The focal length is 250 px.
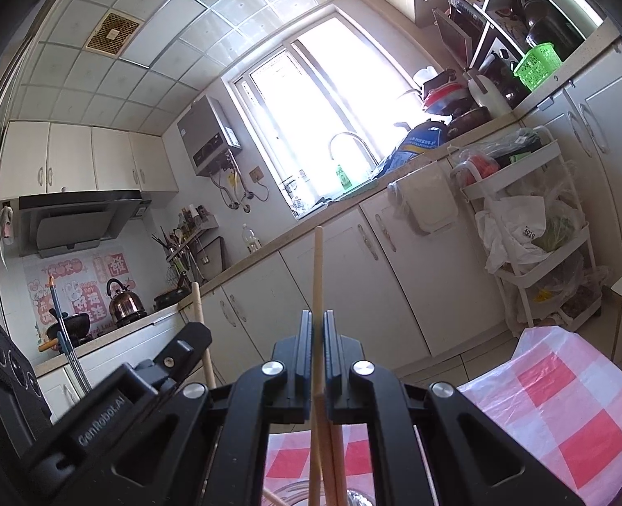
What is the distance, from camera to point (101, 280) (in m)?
1.297

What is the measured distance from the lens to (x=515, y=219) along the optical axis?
0.509m

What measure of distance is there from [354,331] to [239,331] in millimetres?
558

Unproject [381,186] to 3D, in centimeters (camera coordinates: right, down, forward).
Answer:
(24.4, -23.2, 83.8)

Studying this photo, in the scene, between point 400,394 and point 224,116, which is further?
point 224,116

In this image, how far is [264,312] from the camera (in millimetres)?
1086

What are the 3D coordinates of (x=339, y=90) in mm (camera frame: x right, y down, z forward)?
(183, -1091, 1438)

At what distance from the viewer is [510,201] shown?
520mm

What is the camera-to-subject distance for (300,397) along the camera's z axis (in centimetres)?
7.1

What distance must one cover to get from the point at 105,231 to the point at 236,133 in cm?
120.0

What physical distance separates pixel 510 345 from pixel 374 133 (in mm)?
1347

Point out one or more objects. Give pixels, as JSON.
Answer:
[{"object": "white trolley", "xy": [537, 245]}, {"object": "glass jar", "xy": [358, 503]}, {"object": "wooden chopstick", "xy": [317, 267]}]

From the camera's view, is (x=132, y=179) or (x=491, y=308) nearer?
(x=491, y=308)

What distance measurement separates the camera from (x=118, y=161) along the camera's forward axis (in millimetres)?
1358

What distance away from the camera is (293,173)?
1610mm

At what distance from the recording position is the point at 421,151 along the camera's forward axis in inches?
34.94

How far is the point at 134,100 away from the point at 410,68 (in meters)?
1.941

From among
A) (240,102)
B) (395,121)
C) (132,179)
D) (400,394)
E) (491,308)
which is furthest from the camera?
(240,102)
